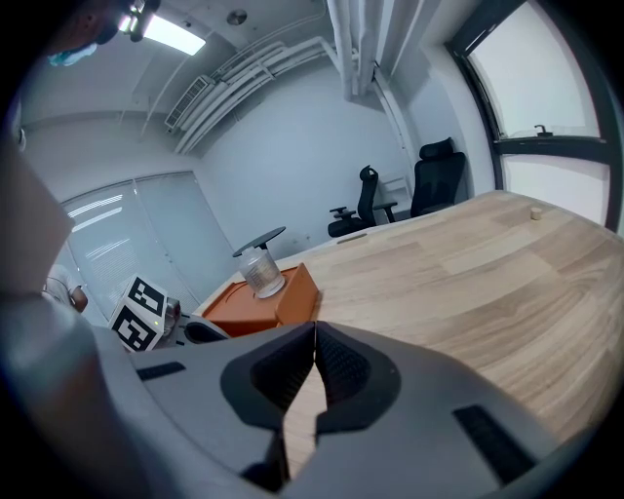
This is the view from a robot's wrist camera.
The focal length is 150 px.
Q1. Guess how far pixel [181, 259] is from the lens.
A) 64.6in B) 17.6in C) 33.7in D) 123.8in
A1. A

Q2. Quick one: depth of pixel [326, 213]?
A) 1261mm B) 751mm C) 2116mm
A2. C

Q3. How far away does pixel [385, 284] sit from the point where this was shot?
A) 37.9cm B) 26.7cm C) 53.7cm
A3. B

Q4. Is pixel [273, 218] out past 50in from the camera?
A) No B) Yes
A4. B

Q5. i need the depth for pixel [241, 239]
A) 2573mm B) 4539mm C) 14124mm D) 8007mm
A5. A

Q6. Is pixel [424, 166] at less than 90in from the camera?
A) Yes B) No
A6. A

